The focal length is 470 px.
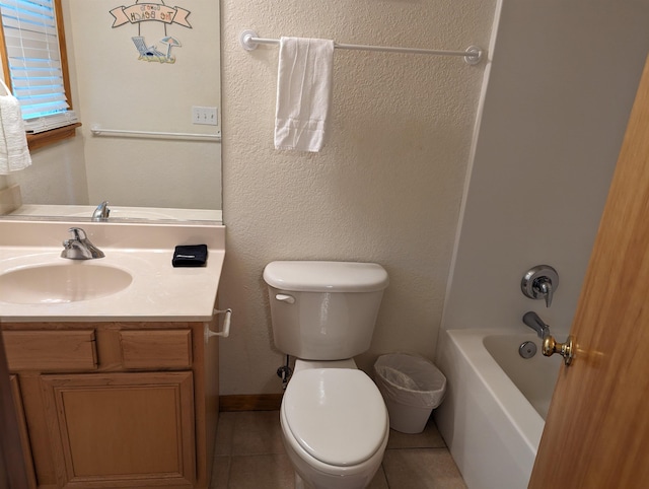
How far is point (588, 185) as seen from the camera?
6.04 ft

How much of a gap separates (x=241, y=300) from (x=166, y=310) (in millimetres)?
615

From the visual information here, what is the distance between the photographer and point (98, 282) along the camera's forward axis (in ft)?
5.40

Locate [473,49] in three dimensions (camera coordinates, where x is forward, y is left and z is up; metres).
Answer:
(1.66, -0.52, 0.69)

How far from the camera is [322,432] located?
4.71ft

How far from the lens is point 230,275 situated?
6.19ft

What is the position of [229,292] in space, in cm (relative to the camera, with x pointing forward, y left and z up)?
(192, 39, -20)

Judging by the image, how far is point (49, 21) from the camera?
5.24 ft

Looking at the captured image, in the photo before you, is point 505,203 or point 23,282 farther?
point 505,203

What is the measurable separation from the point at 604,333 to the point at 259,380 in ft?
5.02

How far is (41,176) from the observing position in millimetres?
1729

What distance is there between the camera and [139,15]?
1572 mm

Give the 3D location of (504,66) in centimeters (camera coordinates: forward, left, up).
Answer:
(166, -64, 63)

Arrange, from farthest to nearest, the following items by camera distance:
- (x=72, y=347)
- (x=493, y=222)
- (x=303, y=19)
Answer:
(x=493, y=222) > (x=303, y=19) > (x=72, y=347)

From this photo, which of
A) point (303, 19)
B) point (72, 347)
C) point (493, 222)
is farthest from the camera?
point (493, 222)

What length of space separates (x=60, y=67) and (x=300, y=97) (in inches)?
33.8

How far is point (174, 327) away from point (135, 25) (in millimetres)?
1021

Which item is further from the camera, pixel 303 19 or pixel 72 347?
pixel 303 19

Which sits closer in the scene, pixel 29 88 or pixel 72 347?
pixel 72 347

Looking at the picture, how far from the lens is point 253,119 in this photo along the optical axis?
168 cm

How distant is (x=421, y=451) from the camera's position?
1.97 m

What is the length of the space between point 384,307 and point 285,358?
0.49 metres

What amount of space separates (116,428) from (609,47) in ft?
6.91
